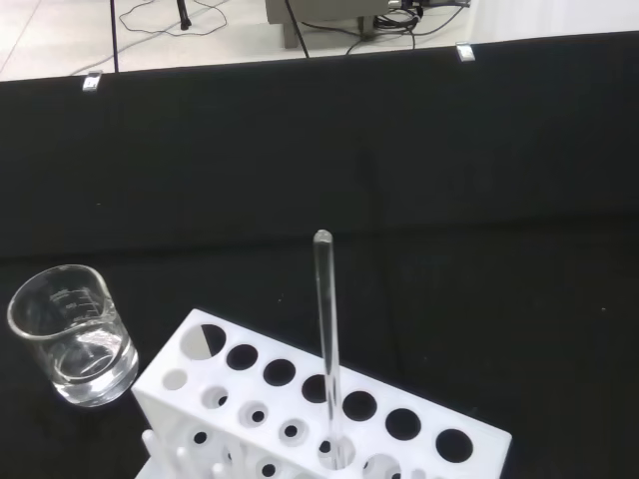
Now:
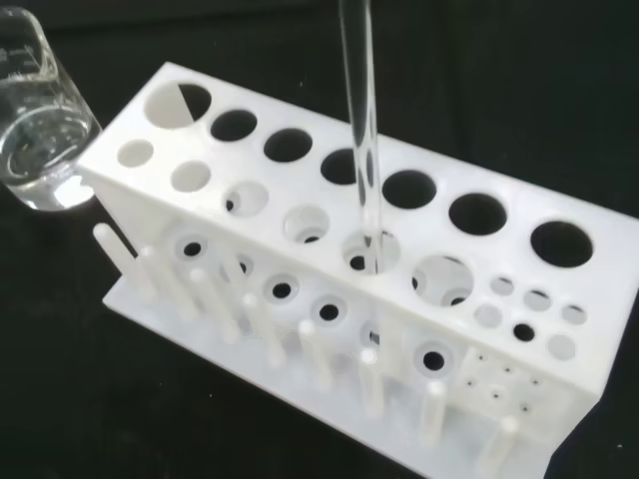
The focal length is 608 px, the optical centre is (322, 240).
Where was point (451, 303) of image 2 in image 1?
[392, 478]
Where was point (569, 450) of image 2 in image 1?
out of view
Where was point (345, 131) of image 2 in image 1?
[319, 362]
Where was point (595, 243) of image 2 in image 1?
[474, 445]
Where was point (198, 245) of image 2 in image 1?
[204, 435]
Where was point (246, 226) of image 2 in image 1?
[253, 434]
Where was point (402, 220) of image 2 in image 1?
[355, 428]
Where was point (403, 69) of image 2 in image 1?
[353, 290]
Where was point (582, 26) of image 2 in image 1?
[477, 260]
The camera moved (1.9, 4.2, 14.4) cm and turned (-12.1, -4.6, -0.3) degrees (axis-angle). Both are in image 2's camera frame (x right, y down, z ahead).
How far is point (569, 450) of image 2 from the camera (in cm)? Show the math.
Match in image 1: out of view, so can't triangulate
Depth by eye ≈ 26.7 cm
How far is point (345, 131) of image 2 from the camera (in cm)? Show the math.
Match in image 1: (319, 362)
Lens distortion: small
Corrected for the turn = (319, 362) rotated by (12.1, 4.6, 0.3) degrees = (367, 232)
Shift in y = 232 − 131 = 101 px
Pixels from centre = 232 − 240 = -8 px
Depth = (focal length × move down − pixels from centre × move ahead) / shift = (608 × 4.2 − (-8) × 14.4) / 101 = (2553.6 − (-115.2)) / 101 = 2668.8 / 101 = 26.4 cm
